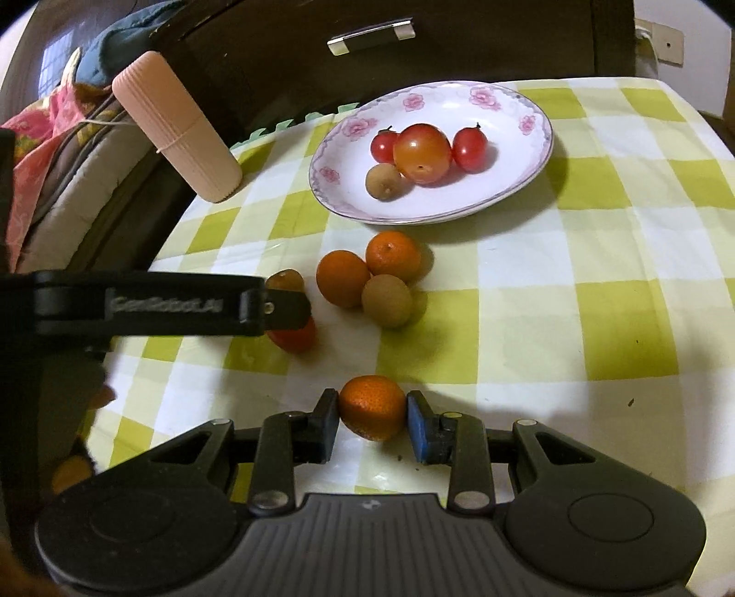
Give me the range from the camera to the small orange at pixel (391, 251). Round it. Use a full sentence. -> The small orange at pixel (391, 251) sits 0.19 meters from the camera.
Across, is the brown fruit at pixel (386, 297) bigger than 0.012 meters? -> Yes
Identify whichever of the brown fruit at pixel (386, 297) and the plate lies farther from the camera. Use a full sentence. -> Ranking the brown fruit at pixel (386, 297) and the plate by depth, the farther comes out as the plate.
